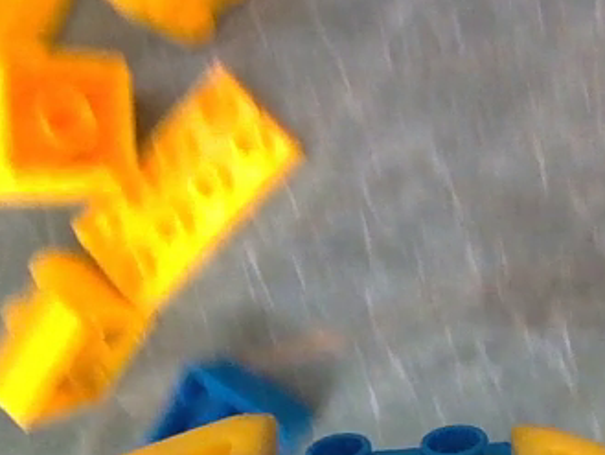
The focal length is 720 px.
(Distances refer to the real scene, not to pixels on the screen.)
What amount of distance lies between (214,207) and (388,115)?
53mm

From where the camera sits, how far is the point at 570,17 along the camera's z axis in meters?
0.17

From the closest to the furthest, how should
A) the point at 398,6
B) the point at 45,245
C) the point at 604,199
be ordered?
the point at 604,199
the point at 398,6
the point at 45,245

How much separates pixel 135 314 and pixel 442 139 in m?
0.10

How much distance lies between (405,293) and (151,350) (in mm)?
77

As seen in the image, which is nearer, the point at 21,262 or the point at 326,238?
the point at 326,238

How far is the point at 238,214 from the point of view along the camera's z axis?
0.20m

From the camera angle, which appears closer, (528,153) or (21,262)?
(528,153)

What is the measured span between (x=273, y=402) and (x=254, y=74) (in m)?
0.09

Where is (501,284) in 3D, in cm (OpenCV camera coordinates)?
(5.1, 1.5, 17.9)

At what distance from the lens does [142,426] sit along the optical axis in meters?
0.22

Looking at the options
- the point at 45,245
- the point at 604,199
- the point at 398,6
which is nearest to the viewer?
the point at 604,199

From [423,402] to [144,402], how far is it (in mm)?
82

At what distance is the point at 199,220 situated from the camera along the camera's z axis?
200mm

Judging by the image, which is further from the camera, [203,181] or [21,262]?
[21,262]

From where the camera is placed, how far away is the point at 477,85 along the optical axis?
18.3 centimetres

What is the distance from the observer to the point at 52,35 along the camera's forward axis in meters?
0.23

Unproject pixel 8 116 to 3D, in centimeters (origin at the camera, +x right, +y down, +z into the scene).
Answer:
(-6.9, -2.6, 17.9)

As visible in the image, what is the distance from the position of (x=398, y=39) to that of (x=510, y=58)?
1.22 inches

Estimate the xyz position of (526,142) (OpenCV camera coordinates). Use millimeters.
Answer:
(57, -22, 178)

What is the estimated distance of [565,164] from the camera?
0.17 metres

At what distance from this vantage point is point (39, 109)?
0.607 feet

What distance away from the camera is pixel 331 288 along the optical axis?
0.644ft
